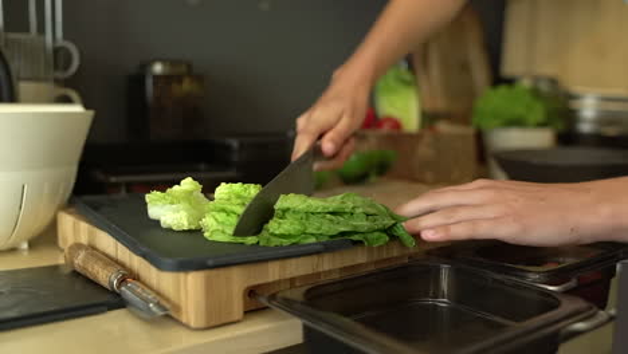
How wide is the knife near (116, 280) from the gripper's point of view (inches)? It's about 1.0in across.
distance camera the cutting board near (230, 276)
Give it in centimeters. About 102.0cm from the camera.
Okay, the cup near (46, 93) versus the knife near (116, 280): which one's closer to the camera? The knife is nearer.
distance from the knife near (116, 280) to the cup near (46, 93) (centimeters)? Around 60.3cm.
